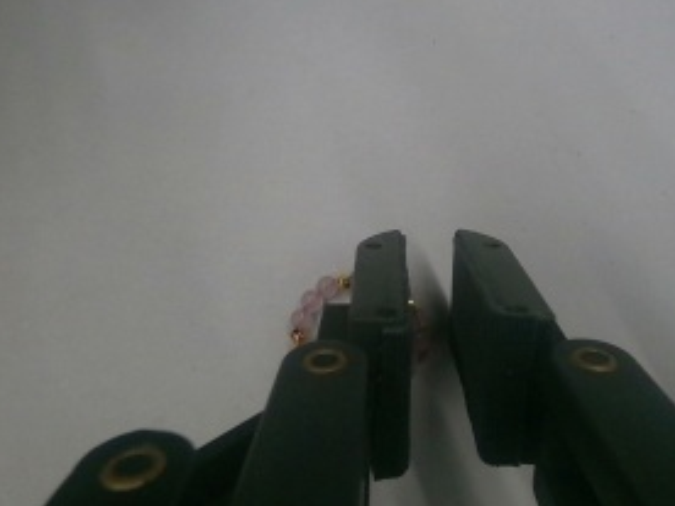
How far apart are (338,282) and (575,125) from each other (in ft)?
0.24

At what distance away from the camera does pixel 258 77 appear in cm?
14.4

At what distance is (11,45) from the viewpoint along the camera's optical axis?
0.511 feet

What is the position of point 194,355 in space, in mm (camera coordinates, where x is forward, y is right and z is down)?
(114, -30, 21)

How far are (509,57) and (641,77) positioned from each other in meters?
0.04

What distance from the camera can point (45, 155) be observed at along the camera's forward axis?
0.454 ft

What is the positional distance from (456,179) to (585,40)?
2.32 inches

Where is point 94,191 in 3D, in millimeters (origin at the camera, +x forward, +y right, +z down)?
(133, -59, -15)

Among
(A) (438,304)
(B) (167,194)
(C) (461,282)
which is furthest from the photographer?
(B) (167,194)

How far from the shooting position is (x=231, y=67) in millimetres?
146

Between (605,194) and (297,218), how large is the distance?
0.07m

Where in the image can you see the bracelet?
[311,304]

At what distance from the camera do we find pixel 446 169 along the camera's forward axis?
127mm

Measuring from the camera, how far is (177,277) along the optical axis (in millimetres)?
121

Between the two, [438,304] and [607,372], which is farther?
[438,304]

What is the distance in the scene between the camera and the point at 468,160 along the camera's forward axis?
12.8 centimetres

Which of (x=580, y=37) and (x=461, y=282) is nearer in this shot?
(x=461, y=282)

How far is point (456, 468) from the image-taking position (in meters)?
0.10
